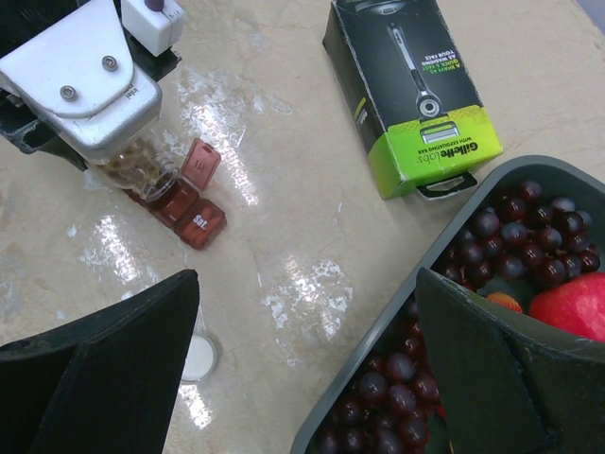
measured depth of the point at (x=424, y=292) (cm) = 13.7
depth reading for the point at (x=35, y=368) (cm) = 6.0
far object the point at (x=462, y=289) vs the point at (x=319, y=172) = point at (x=319, y=172)
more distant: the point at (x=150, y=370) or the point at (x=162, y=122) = point at (x=162, y=122)
